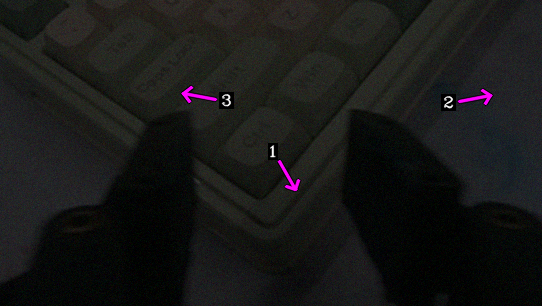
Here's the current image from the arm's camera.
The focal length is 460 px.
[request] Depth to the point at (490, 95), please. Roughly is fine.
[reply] 15 cm
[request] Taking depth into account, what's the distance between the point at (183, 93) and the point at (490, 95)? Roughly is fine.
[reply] 10 cm
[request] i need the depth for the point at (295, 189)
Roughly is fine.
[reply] 12 cm
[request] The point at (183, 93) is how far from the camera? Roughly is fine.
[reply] 13 cm
